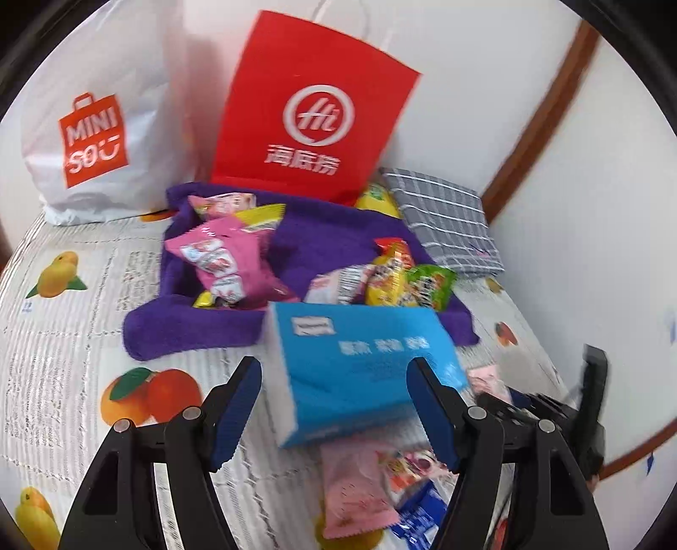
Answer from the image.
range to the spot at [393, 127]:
11.9in.
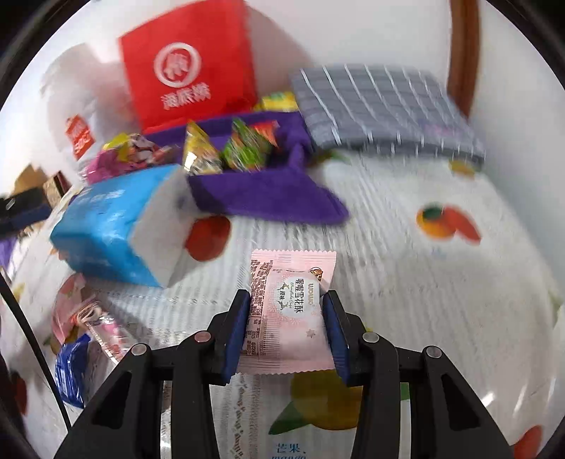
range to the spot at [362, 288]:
5.3in.
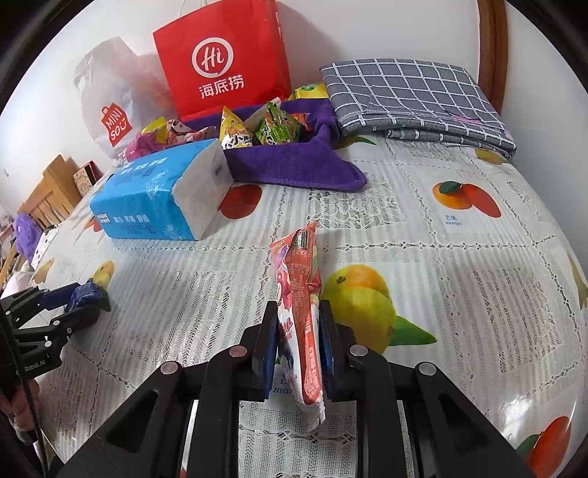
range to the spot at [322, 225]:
6.8in.
